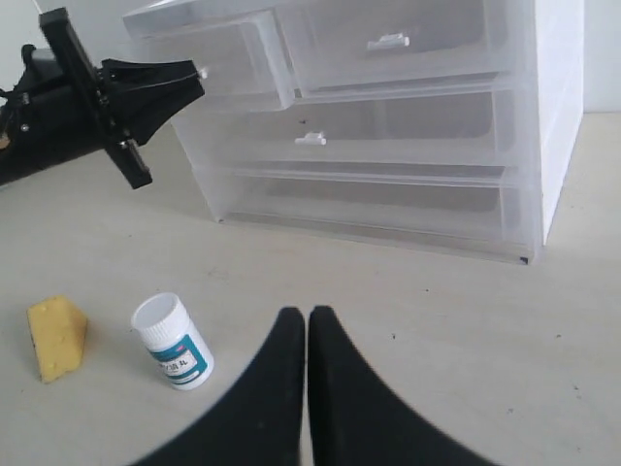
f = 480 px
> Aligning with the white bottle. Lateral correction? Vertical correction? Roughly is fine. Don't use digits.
Ninety-four millimetres to the left and one hundred thirty-three millimetres down.
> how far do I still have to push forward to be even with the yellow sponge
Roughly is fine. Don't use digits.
Two hundred sixty-nine millimetres.
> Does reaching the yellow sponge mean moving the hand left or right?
Left.
